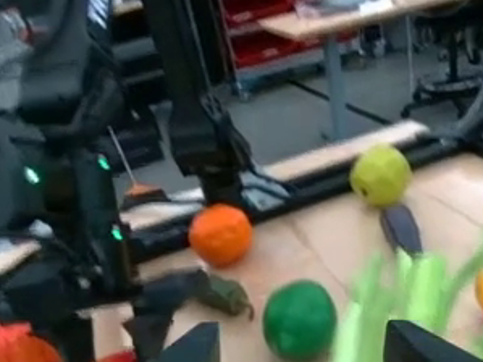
<question>Hey, how wide's the green fruit at pixel column 301, row 315?</question>
<answer>Close to 2.5 in.</answer>
<question>Guess how far the green fruit at pixel column 301, row 315 is from the lens.</question>
<answer>That's 17.1 in.</answer>
